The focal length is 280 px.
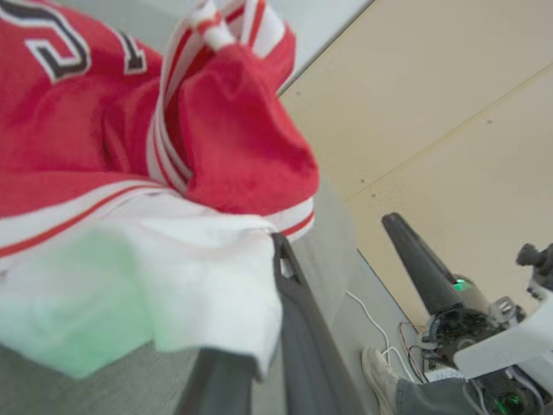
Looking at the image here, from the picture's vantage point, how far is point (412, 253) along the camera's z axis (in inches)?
8.59

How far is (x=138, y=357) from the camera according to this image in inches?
5.13

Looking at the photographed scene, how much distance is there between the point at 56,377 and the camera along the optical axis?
0.102 metres

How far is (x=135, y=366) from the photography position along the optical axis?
127 mm

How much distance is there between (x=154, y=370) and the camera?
0.133 meters

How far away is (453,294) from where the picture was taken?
20.5 centimetres

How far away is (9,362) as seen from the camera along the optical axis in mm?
92

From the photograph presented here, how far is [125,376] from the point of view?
122 millimetres

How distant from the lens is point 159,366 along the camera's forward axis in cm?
13.7
